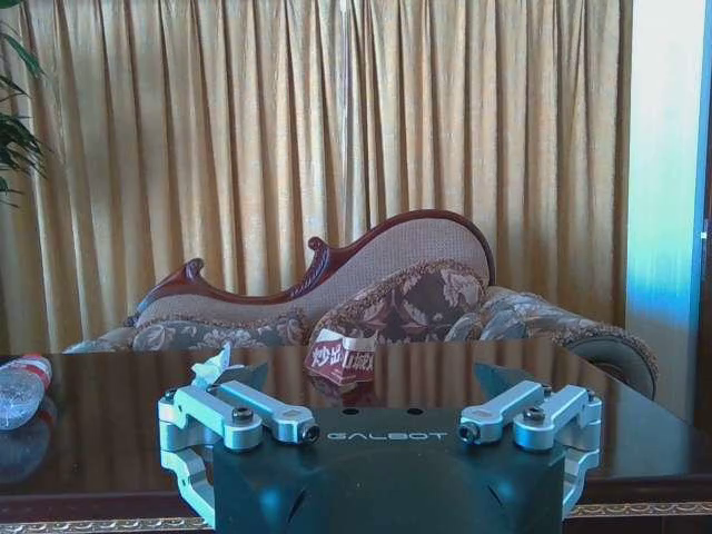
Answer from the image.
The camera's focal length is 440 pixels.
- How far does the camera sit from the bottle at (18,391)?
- Approx. 0.52 m.
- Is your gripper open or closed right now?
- My gripper is open, with its two fingers spread wide apart.
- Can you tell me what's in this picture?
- A gripper faces a dark, glossy table with a plastic bottle, a crumpled white item and a red and white packet on it, with an ornate floral sofa and gold curtains behind.
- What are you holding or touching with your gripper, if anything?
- Nothing, as far as I can see.
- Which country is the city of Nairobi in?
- Nairobi is in Kenya.
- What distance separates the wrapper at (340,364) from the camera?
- Approx. 0.63 m.
